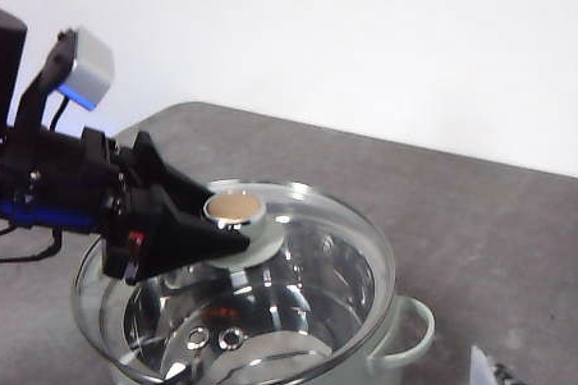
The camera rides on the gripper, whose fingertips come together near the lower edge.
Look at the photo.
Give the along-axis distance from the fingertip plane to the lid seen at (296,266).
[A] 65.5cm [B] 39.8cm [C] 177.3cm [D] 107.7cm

[B] 39.8cm

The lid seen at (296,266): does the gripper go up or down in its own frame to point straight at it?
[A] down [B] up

[A] down

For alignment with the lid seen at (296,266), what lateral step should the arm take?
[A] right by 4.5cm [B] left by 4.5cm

[B] left by 4.5cm

